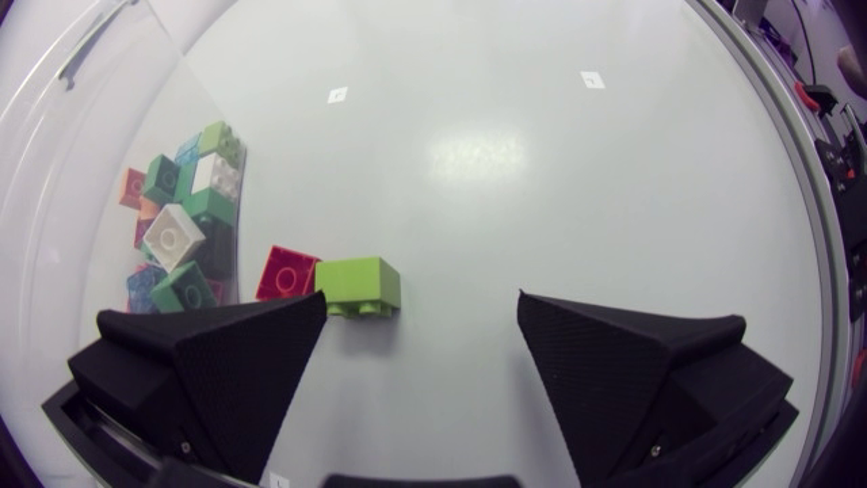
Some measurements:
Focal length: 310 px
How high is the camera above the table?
15.0 cm
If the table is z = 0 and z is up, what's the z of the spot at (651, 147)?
0.0 cm
